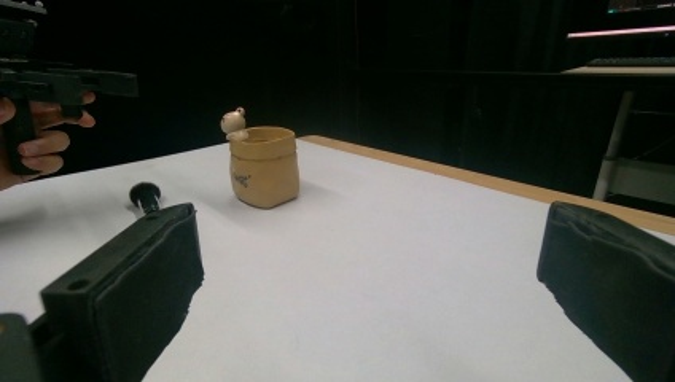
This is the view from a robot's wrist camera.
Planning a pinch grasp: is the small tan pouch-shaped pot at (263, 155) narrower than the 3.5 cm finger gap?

Nope

